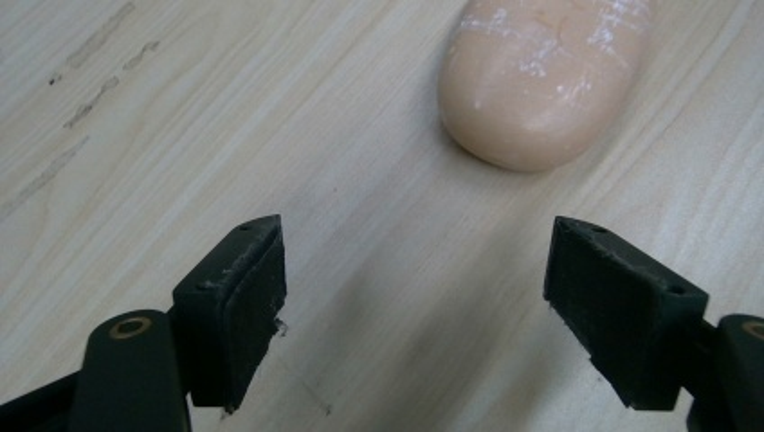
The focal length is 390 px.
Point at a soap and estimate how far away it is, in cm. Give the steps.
Location: (545, 76)
Opposite edges: (438, 86), (627, 86)
Size in the image = 627 - 438 = 189 px
True size ≈ 5.7 cm
Distance = focal length · true size / size in the image = 390 · 5.7 / 189 = 11.8 cm
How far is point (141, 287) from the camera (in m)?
0.142
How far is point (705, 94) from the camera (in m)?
0.135
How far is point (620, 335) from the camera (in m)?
0.074
